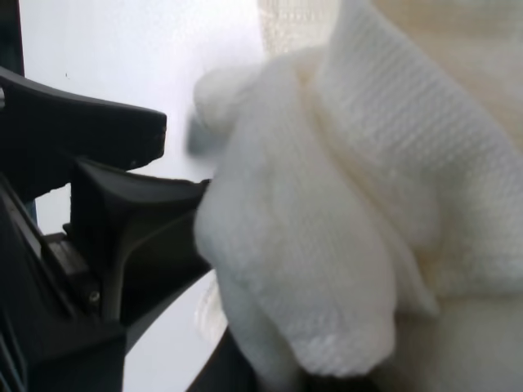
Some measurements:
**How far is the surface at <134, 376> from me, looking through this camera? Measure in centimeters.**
31.6 centimeters

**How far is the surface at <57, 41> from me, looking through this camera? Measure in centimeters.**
30.3 centimeters

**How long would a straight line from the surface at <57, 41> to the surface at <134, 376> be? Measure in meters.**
0.211 meters

